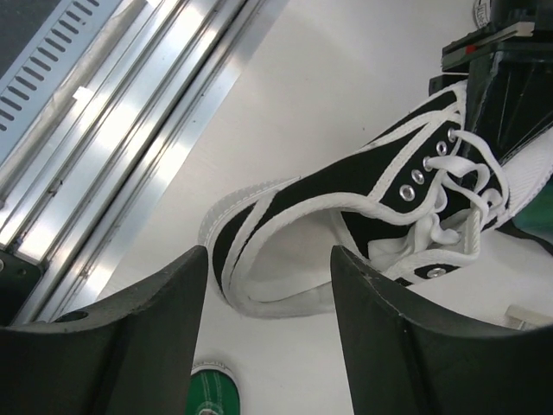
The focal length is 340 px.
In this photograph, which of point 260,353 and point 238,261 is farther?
point 260,353

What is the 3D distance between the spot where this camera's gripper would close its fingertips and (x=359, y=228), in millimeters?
70

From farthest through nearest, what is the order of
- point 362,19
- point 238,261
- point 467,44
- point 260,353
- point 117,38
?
point 362,19 > point 260,353 > point 117,38 > point 467,44 > point 238,261

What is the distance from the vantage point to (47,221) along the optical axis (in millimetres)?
307

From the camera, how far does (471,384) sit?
52 mm

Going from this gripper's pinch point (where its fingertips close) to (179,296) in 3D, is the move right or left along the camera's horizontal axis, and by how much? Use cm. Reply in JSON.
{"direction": "left", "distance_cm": 2.7}

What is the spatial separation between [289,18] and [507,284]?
18.02 inches

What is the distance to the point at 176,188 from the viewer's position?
1.120 ft

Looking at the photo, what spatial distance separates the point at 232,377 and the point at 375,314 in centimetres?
30.4

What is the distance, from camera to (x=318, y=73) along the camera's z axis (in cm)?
38.6

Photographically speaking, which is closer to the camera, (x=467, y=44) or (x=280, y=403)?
(x=467, y=44)

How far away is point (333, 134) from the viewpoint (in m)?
0.392

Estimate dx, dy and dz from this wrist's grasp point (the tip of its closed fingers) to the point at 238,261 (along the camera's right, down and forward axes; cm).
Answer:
(-1.3, 0.2, 0.1)

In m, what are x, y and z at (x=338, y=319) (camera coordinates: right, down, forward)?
(0.025, 0.044, 0.135)

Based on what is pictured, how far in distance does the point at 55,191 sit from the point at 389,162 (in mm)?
296

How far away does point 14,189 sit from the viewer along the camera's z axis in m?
0.298

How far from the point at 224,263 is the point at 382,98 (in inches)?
13.33

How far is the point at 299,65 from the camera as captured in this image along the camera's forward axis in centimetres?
37.9

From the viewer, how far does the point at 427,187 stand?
171 mm

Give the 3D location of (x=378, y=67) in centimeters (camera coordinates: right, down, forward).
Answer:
(12.5, -17.3, 40.9)

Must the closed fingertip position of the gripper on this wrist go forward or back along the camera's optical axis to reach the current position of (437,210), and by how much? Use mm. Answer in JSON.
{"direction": "forward", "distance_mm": 29}

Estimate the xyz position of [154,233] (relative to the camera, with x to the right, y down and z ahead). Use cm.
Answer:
(-12.1, 2.3, 33.6)

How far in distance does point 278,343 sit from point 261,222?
0.265m

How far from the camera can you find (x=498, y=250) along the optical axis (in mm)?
468

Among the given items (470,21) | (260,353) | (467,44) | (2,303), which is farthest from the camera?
(470,21)

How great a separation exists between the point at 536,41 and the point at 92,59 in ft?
1.134

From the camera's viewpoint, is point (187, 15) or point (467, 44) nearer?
point (467, 44)
